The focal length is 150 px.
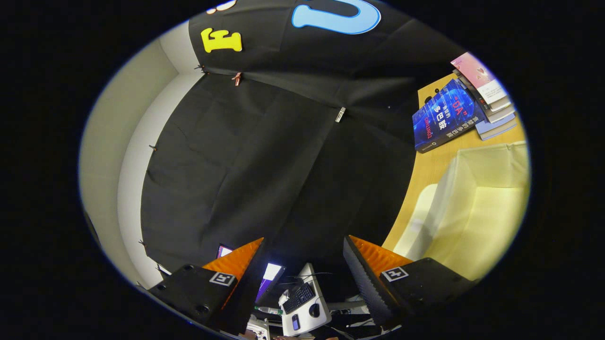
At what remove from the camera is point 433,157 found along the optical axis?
13.61 inches

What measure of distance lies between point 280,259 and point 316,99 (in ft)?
3.539

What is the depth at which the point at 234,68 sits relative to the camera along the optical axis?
782mm

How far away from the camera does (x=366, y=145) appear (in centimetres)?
83.3

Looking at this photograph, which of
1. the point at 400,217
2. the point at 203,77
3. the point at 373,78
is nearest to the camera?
the point at 400,217

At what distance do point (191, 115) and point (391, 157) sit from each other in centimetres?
138.3

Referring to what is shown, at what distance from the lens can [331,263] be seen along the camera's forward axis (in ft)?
2.349

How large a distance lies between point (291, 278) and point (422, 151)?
2.998 ft

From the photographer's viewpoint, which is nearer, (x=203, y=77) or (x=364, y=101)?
(x=364, y=101)

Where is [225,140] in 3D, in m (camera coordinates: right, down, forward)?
(-0.462, -0.234, 0.768)

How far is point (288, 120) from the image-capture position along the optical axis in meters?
0.817

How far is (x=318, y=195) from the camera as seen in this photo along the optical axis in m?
0.765

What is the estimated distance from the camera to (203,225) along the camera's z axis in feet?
2.127

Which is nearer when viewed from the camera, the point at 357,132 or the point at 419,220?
the point at 419,220

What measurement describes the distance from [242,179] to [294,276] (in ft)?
2.170

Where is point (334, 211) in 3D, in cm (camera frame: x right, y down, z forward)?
(14.0, 20.8, 76.1)

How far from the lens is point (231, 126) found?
0.787 metres

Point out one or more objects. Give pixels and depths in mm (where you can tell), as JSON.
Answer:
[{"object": "keyboard", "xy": [298, 297]}, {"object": "mouse", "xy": [314, 310]}, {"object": "black cloth wall", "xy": [264, 156], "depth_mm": 755}, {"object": "storage box", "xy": [477, 208]}]
